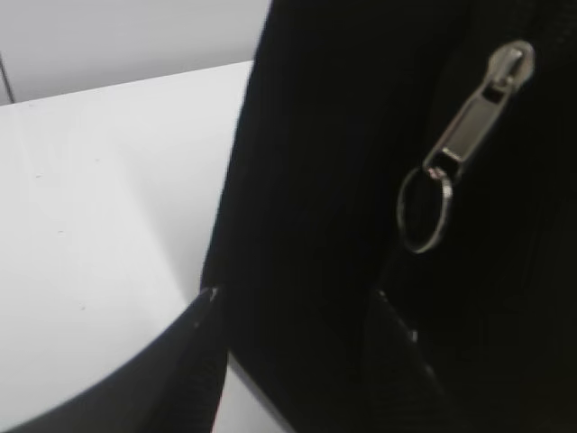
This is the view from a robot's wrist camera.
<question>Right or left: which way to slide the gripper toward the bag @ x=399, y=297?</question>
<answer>Right</answer>
